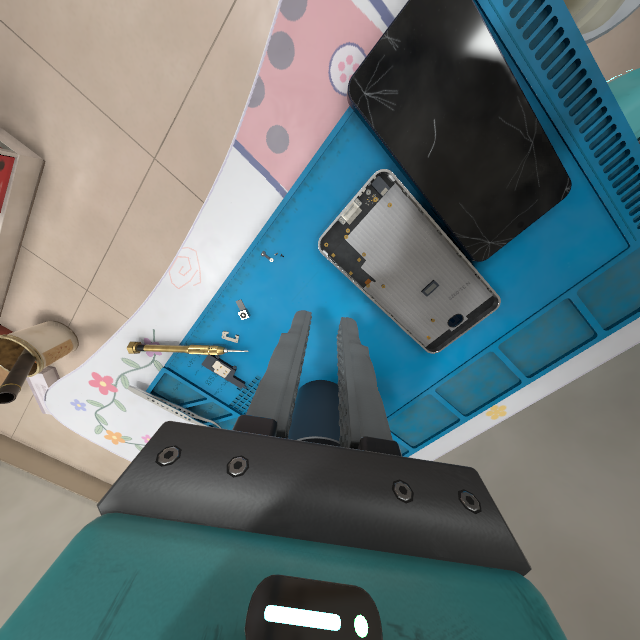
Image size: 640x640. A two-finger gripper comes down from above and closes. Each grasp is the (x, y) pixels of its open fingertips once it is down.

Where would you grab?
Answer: [[191, 369], [201, 331]]

